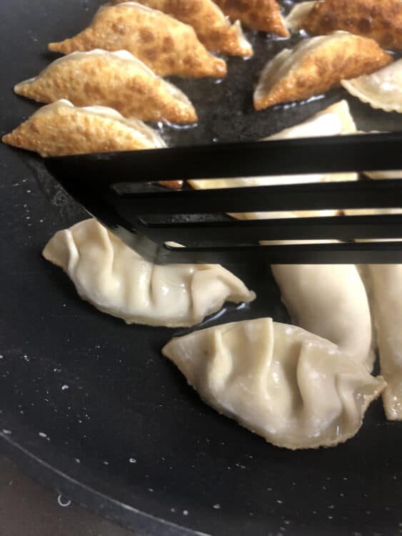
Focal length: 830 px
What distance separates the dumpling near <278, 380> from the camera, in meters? 0.314 meters
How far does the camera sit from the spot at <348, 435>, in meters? 0.301 meters
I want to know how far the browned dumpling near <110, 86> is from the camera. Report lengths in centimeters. 37.0 centimeters
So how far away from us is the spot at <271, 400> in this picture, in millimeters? 305 millimeters
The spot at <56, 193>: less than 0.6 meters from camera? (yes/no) yes
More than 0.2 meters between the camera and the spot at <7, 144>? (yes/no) yes
